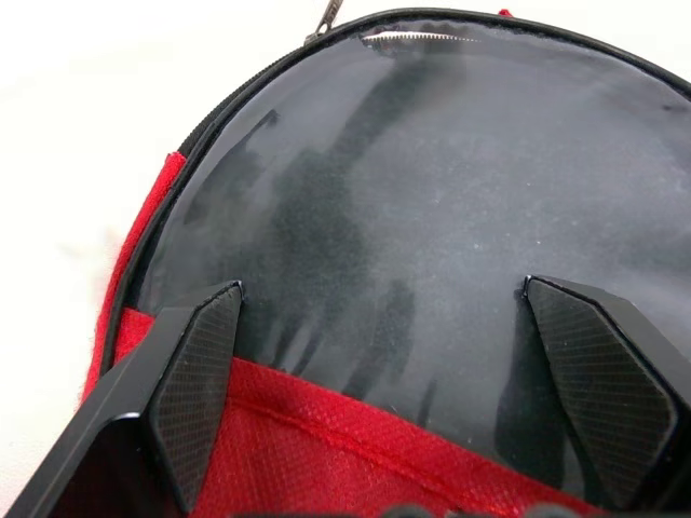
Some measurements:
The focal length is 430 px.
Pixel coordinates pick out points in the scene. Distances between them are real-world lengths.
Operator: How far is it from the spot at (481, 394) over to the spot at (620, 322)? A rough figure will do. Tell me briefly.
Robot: Looks like 3 cm.
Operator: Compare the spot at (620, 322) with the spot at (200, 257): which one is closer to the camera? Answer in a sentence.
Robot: The spot at (620, 322) is closer to the camera.
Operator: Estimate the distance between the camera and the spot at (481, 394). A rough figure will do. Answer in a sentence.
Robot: The camera is 9 cm from the spot at (481, 394).
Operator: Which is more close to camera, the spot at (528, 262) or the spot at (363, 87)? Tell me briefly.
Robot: the spot at (528, 262)
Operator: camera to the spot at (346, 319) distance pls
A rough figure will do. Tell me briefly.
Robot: About 10 cm from the camera.
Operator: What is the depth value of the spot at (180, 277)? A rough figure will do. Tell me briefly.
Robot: 10 cm from the camera.
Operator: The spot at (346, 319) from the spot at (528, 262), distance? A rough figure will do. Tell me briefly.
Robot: Roughly 5 cm.
